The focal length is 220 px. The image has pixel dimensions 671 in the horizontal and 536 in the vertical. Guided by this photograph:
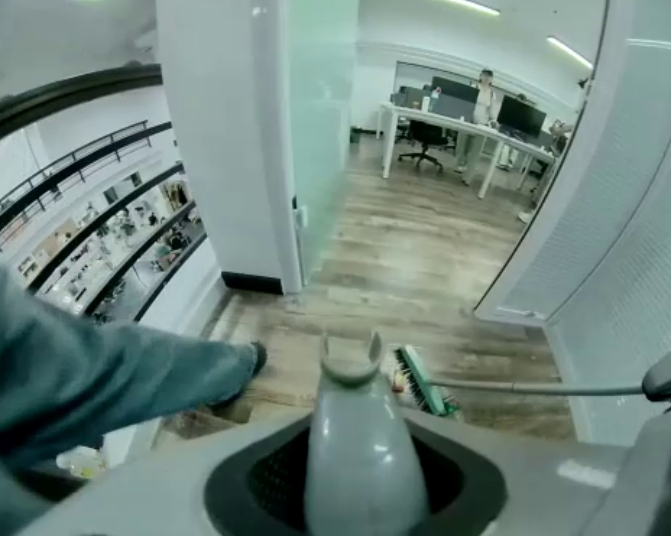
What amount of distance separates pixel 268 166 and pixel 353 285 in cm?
66.0

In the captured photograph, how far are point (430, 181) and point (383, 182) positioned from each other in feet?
2.269

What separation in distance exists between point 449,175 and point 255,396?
3437 mm

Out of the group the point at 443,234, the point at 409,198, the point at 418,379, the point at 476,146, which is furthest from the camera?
the point at 476,146

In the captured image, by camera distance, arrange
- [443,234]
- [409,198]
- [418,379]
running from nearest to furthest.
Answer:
1. [418,379]
2. [443,234]
3. [409,198]

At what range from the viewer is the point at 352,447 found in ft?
0.207

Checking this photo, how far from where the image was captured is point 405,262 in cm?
125.1

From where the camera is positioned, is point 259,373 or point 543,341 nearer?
point 259,373

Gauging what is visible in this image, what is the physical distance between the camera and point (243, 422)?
1.896 ft

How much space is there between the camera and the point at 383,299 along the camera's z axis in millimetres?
1019

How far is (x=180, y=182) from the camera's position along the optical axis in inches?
215.36

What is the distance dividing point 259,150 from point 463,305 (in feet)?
3.613

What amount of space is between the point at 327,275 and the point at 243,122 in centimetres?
76.8

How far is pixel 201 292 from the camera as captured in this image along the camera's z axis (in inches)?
35.56

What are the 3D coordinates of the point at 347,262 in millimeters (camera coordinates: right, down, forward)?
(69, -34, 1228)

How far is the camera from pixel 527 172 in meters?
3.200

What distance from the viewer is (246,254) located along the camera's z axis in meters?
0.915

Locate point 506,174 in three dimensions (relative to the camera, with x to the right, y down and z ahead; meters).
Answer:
(3.552, -2.129, 3.812)

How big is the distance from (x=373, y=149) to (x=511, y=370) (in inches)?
153.86

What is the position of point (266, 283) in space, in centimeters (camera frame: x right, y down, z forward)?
(-31.9, 6.9, 99.0)

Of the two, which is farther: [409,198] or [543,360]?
[409,198]

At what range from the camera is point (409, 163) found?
311.1 centimetres

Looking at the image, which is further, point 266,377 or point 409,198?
point 409,198
